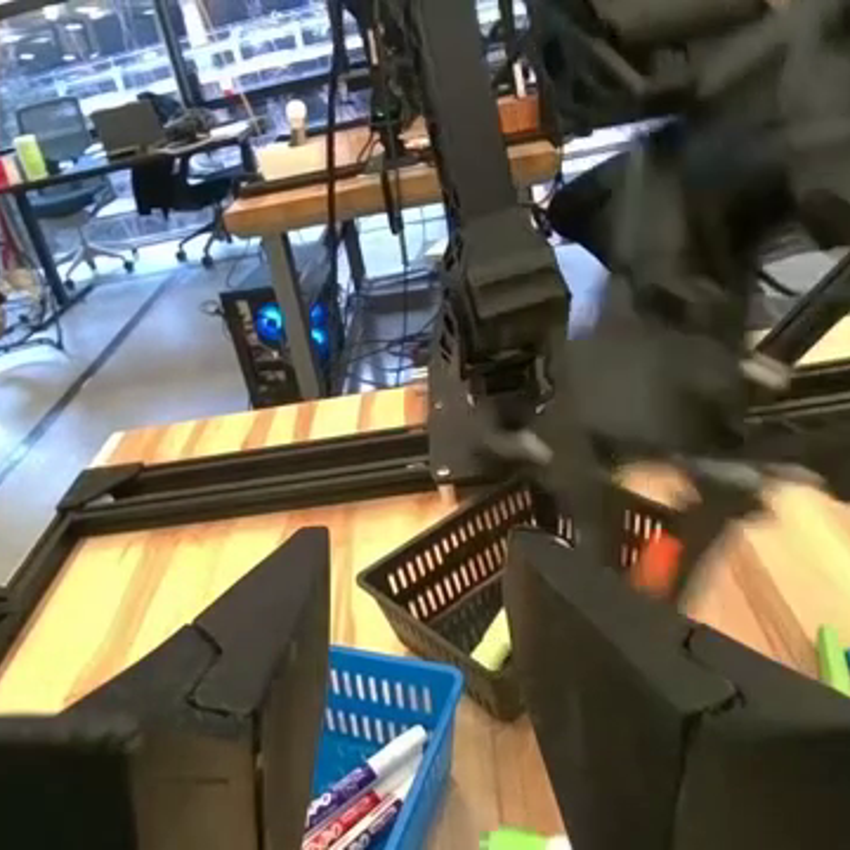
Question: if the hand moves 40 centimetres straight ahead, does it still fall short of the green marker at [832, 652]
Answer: No.

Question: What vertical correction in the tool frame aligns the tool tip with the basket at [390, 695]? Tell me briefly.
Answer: A correction of 19.1 centimetres down.

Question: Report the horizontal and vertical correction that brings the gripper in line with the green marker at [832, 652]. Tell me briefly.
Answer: Move 22.1 centimetres right and 17.0 centimetres down.

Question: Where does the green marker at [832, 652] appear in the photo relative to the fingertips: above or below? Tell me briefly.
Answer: The green marker at [832, 652] appears below the fingertips in the photo.

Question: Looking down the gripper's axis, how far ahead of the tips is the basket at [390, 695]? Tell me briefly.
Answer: Around 20.8 centimetres forward.

